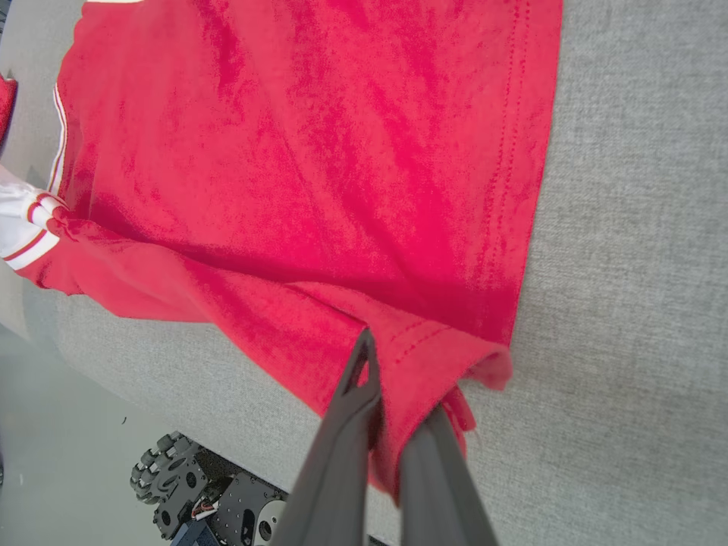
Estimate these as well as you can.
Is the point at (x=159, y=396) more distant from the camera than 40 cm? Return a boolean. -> false
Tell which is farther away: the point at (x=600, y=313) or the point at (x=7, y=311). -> the point at (x=7, y=311)
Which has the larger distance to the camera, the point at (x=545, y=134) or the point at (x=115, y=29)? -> the point at (x=115, y=29)
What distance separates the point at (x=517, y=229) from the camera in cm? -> about 13.9 cm
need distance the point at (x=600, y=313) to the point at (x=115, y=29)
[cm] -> about 35.2 cm
